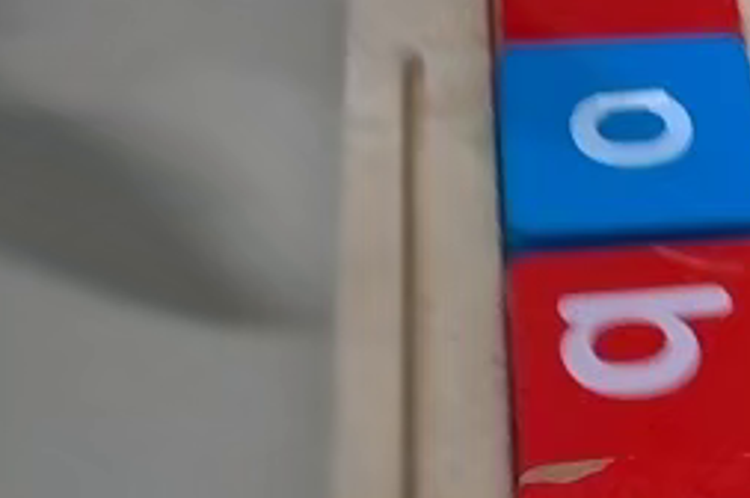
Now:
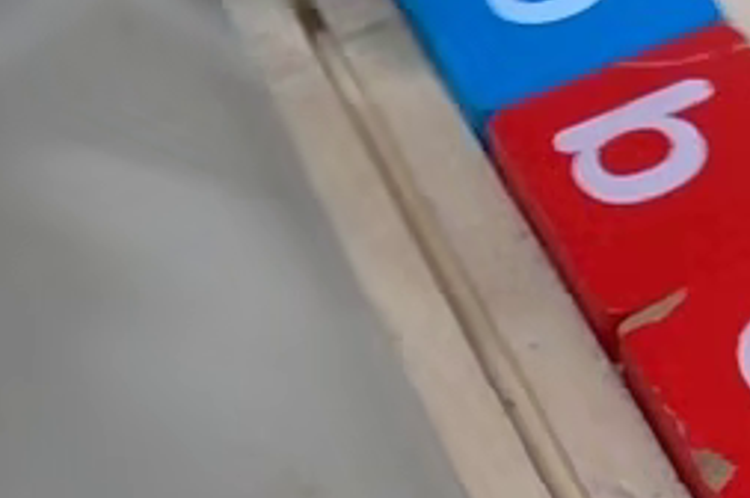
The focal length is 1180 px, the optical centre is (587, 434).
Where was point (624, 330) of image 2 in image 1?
moved
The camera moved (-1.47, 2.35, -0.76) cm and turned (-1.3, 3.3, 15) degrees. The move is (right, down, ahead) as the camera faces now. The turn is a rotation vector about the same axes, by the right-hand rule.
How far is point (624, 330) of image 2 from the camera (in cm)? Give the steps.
Same point in image 1: it moved, so can't triangulate
Depth ≈ 10.9 cm
